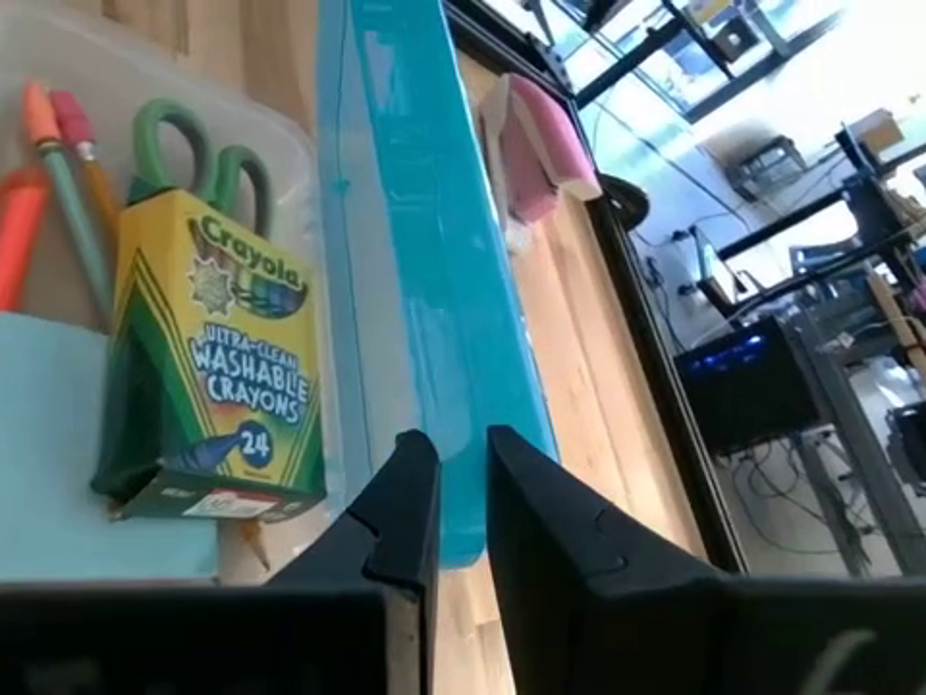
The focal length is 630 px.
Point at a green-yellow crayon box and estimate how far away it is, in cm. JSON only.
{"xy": [213, 431], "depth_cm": 19.0}
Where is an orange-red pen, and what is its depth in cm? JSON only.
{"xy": [20, 194], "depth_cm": 22.7}
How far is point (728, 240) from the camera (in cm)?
424.1
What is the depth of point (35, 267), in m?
0.227
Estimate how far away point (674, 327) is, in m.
3.104
